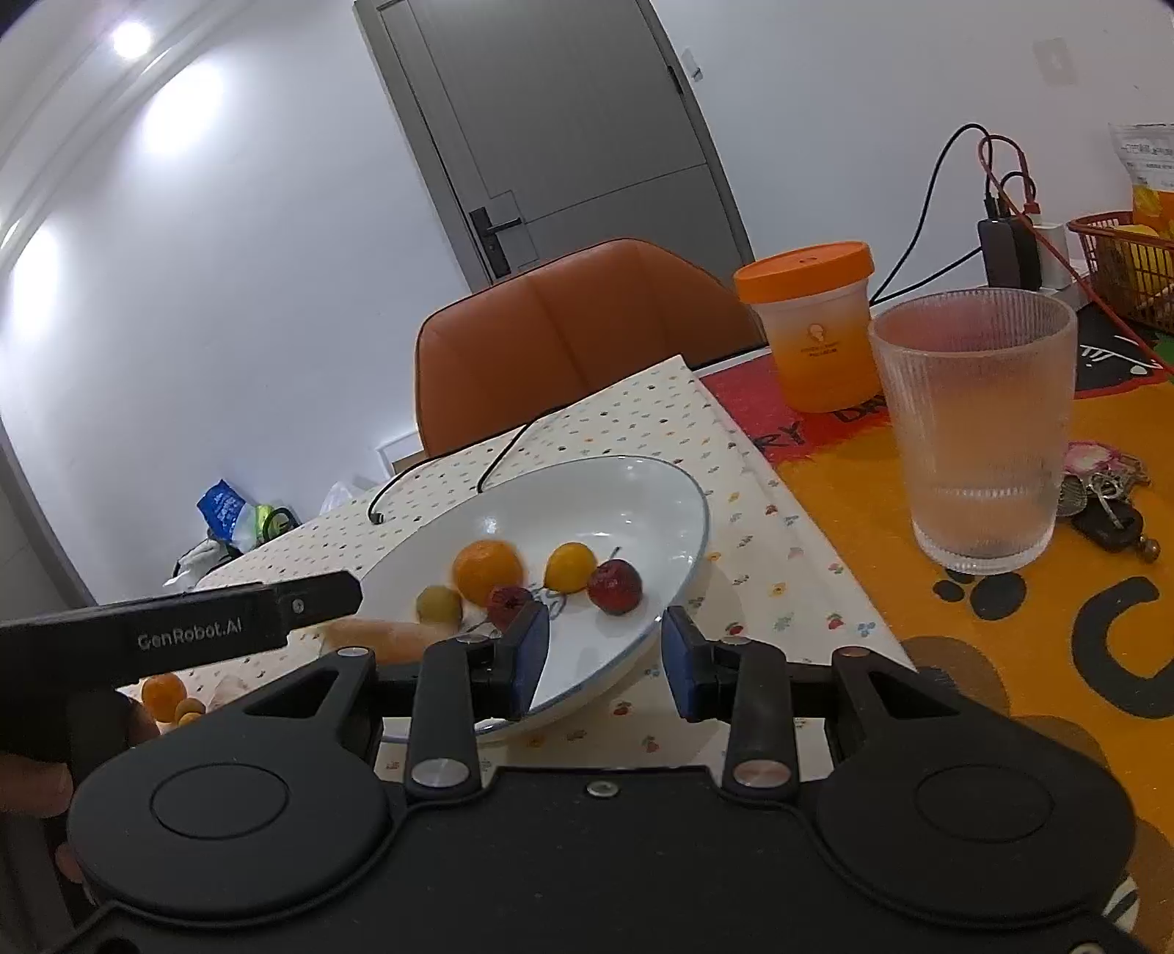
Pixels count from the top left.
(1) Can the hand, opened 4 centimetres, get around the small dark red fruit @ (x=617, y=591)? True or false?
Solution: true
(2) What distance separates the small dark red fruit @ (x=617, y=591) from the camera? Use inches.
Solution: 9.4 inches
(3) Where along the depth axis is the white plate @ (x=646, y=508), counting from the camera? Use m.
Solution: 0.285 metres
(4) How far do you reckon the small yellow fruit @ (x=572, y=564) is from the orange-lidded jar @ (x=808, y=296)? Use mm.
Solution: 224 millimetres
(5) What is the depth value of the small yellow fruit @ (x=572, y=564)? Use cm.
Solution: 26.8 centimetres
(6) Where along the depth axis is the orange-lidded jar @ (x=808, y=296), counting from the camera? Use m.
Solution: 0.320 metres
